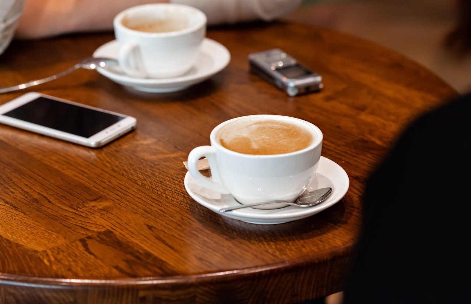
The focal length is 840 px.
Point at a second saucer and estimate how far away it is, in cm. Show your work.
Location: (193, 77)
Opposite edges: (99, 73), (227, 64)
Size in the image = sqrt((227 - 99)^2 + (73 - 64)^2) = 128 px
True size: about 15.5 cm
Distance from the camera = focal length * true size / size in the image = 840 * 15.5 / 128 = 101.7 cm
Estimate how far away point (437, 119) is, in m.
0.448
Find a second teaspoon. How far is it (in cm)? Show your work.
Location: (299, 202)
Opposite edges: (219, 211), (329, 194)
Size in the image = sqrt((329 - 219)^2 + (211 - 194)^2) = 111 px
True size: about 9.6 cm
Distance from the camera = focal length * true size / size in the image = 840 * 9.6 / 111 = 72.6 cm
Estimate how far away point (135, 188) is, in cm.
77.9
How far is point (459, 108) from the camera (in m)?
0.448
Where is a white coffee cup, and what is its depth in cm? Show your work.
Location: (258, 167)
Opposite edges: (190, 171), (317, 163)
Size in the image = sqrt((317 - 190)^2 + (171 - 163)^2) = 127 px
True size: about 10.7 cm
Distance from the camera = focal length * true size / size in the image = 840 * 10.7 / 127 = 70.8 cm
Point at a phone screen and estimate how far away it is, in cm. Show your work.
Location: (64, 116)
Opposite edges: (3, 114), (123, 118)
Size in the image = sqrt((123 - 3)^2 + (118 - 114)^2) = 120 px
True size: about 12.9 cm
Distance from the camera = focal length * true size / size in the image = 840 * 12.9 / 120 = 90.3 cm
